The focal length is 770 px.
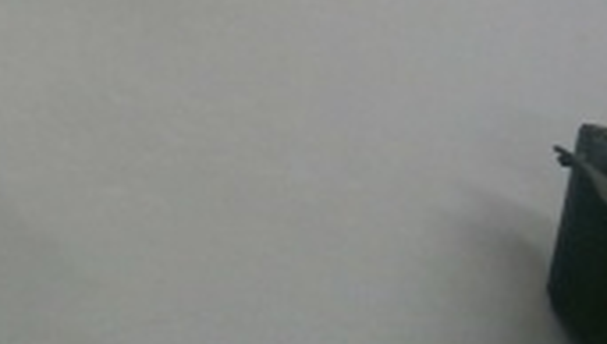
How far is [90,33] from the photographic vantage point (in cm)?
11.0

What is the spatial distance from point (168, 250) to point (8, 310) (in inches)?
0.85

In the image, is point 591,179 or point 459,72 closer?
point 591,179

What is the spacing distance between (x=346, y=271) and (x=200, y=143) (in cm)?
2.6

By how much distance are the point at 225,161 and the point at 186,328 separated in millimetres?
23

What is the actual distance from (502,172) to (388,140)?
1.6cm

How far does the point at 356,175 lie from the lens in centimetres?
11.0

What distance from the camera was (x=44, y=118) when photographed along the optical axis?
0.103 meters

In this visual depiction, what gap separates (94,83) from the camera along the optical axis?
107 mm

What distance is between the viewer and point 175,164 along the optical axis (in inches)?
4.13

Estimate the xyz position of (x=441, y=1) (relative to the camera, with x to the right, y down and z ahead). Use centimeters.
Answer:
(2.1, -2.7, 12.5)

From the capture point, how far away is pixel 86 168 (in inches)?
4.01

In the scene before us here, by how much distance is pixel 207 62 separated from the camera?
0.112 meters

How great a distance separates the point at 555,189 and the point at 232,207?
4.5cm

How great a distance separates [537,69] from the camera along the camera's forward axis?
0.123 metres

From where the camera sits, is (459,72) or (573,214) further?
(459,72)

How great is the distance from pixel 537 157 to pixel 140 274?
0.191 ft

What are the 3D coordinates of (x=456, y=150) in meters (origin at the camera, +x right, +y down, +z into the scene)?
(0.020, -0.003, 0.115)

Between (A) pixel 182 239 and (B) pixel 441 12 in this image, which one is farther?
(B) pixel 441 12

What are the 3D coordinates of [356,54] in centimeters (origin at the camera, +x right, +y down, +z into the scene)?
(0.7, -1.7, 11.8)

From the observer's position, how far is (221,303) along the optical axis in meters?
0.099
